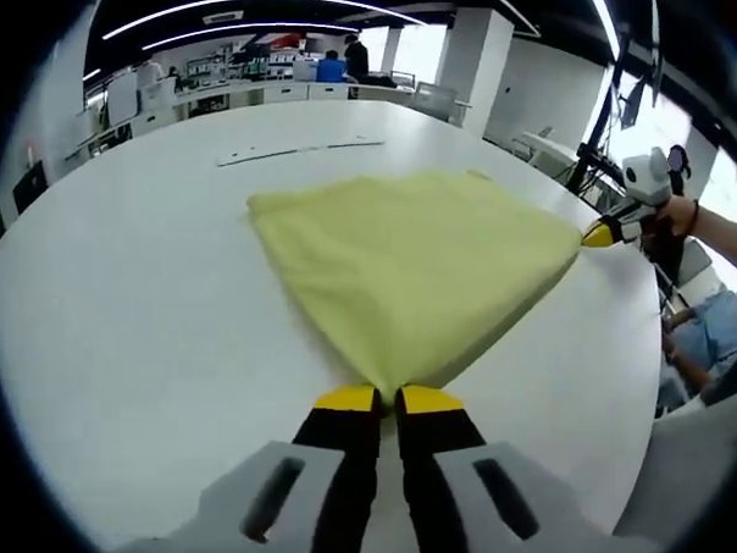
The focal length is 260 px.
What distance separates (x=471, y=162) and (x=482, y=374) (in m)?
0.447

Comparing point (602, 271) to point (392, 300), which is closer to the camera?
point (392, 300)

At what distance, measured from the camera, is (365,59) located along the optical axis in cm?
334.9

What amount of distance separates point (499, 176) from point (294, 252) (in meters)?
0.429

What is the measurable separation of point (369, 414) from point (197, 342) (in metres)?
0.120

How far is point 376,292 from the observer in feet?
0.544

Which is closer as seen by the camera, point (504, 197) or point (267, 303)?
point (267, 303)

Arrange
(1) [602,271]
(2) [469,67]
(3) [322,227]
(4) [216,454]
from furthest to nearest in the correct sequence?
(2) [469,67] → (1) [602,271] → (3) [322,227] → (4) [216,454]

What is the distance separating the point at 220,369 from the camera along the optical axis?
0.126 m

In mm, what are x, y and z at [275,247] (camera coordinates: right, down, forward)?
(-76, -24, 200)

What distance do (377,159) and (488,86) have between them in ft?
15.070

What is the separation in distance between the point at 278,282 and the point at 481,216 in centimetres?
22.9

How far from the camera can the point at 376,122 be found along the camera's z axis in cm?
58.3

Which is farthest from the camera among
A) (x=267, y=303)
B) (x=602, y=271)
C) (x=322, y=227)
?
(x=602, y=271)

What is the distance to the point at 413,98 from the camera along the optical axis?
2449mm

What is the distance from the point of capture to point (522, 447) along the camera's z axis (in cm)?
10.6

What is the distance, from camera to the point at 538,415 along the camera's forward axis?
0.393 ft

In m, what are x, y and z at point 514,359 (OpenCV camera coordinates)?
(0.099, 0.057, 0.149)

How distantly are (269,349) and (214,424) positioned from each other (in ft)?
0.188

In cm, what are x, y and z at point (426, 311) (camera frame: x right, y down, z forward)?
(3.7, 2.3, 16.0)

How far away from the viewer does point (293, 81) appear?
2.079 meters

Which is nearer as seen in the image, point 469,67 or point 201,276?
point 201,276

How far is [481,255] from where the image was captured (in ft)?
0.703
